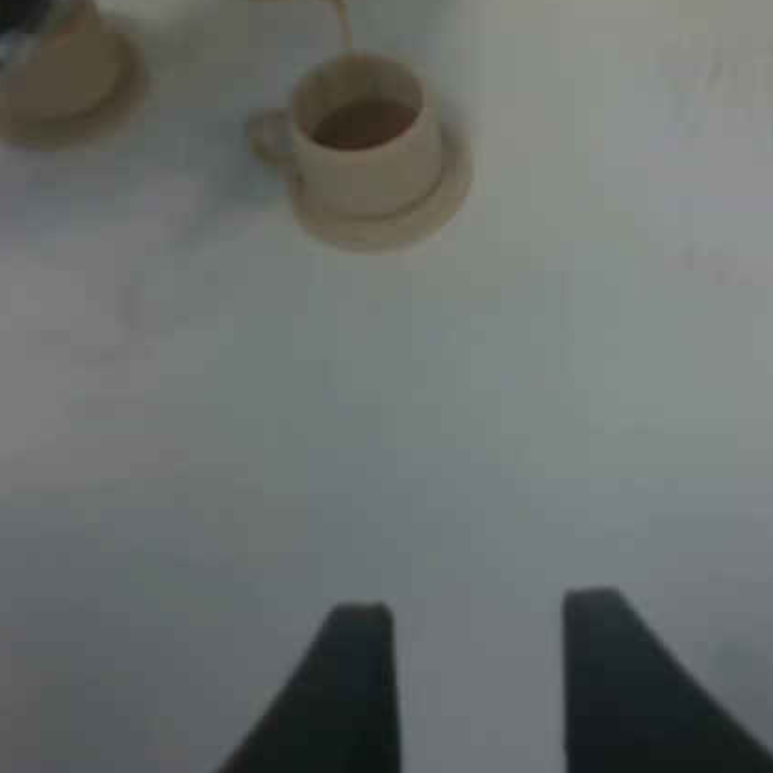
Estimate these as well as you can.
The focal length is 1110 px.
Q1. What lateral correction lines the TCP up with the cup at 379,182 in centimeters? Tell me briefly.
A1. Should be 1.8cm left.

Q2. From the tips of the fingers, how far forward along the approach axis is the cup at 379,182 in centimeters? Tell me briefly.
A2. 26.3cm or so.

